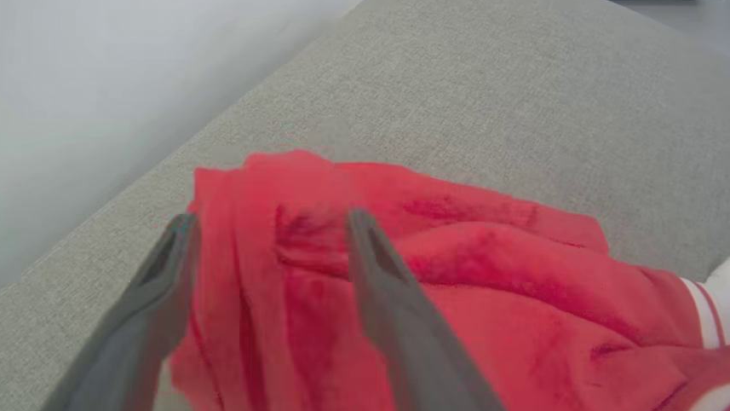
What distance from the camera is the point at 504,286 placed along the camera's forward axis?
225 millimetres

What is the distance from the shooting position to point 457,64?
14.60 inches

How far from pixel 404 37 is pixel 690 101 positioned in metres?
0.250

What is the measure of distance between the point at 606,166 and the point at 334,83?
0.681 ft

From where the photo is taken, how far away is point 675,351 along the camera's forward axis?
8.94 inches

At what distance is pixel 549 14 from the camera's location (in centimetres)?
44.1

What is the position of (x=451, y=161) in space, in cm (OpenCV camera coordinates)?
(5.8, -3.0, 30.2)

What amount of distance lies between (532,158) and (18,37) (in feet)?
1.204

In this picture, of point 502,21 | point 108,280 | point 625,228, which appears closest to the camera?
point 108,280

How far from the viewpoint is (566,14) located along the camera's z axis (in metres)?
0.445

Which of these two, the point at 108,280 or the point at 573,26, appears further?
the point at 573,26

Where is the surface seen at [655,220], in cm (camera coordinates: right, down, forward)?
(18.9, 1.0, 30.4)

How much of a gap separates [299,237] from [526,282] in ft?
0.382

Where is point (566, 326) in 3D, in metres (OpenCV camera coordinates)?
(0.095, 0.058, 0.218)

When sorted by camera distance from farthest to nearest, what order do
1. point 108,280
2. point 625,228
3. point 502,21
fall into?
point 502,21 > point 625,228 > point 108,280

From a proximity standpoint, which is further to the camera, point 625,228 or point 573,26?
point 573,26

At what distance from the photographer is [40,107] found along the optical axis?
0.927ft

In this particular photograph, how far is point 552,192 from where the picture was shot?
300 mm

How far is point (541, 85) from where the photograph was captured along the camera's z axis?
1.206 feet

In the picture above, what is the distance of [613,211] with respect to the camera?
301 mm

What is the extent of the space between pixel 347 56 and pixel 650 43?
0.299 meters

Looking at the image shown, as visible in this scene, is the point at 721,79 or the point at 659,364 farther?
the point at 721,79

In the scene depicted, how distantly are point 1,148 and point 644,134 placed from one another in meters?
0.500
